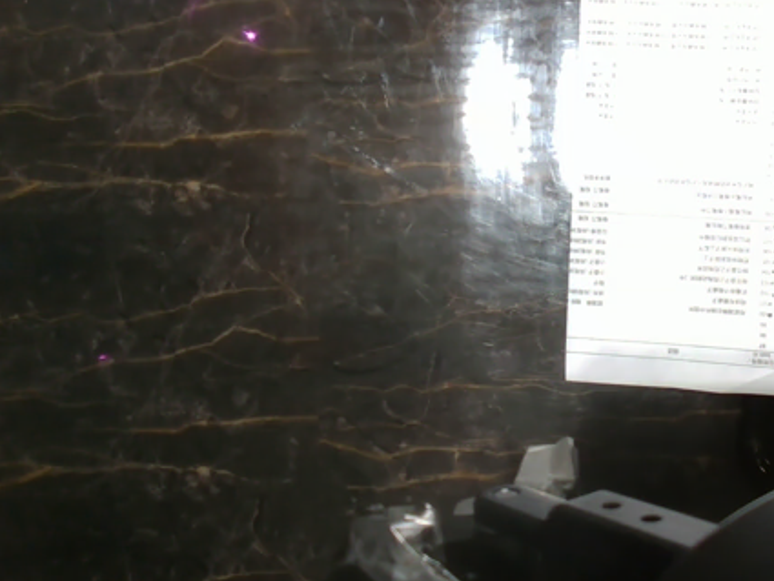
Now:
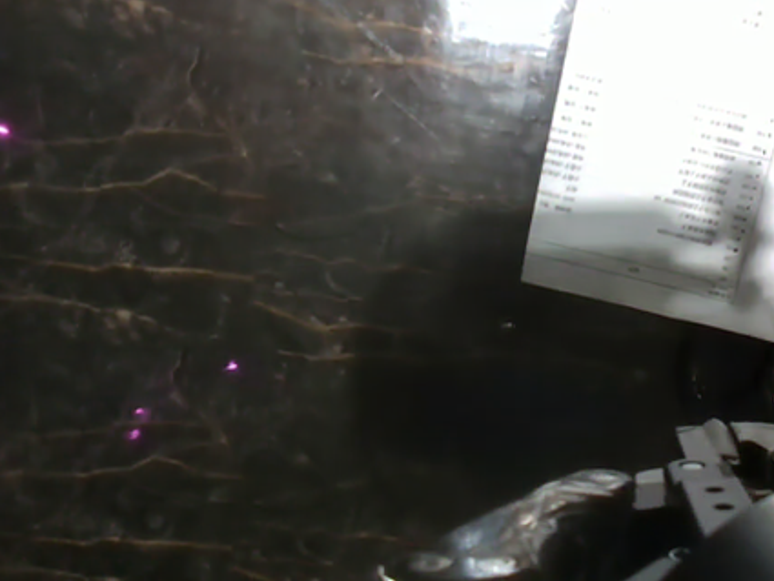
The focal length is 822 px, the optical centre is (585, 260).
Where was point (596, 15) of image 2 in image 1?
[595, 121]
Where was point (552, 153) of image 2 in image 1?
[576, 252]
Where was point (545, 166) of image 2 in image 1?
[571, 266]
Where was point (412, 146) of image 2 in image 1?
[446, 269]
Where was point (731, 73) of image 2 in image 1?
[731, 150]
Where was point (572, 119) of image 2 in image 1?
[589, 217]
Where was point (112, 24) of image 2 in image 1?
[174, 206]
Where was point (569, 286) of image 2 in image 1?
[614, 379]
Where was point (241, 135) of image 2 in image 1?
[293, 285]
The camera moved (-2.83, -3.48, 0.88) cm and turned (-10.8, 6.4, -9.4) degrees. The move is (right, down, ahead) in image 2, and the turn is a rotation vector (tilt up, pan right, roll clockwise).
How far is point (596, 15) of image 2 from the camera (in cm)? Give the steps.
In image 1: (595, 121)
Lens distortion: small
Corrected for the turn = (595, 121) rotated by (10.8, -6.4, 9.4) degrees = (538, -50)
Parallax in y = -50 - 15 = -65 px
Pixels from centre = -50 - 260 = -310 px
Depth = (focal length * move down - pixels from centre * move ahead) / parallax = (822 * (-3.48) - (-310) * 0.88) / (-65) = (-2860.56 - (-272.8)) / (-65) = -2587.76 / (-65) = 39.8 cm
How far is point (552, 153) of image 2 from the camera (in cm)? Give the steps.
In image 1: (576, 252)
Lens distortion: small
Corrected for the turn = (576, 252) rotated by (10.8, -6.4, 9.4) degrees = (497, 86)
Parallax in y = 86 - 153 = -67 px
Pixels from centre = 86 - 260 = -174 px
Depth = (focal length * move down - pixels from centre * move ahead) / parallax = (822 * (-3.48) - (-174) * 0.88) / (-67) = (-2860.56 - (-153.12)) / (-67) = -2707.44 / (-67) = 40.4 cm
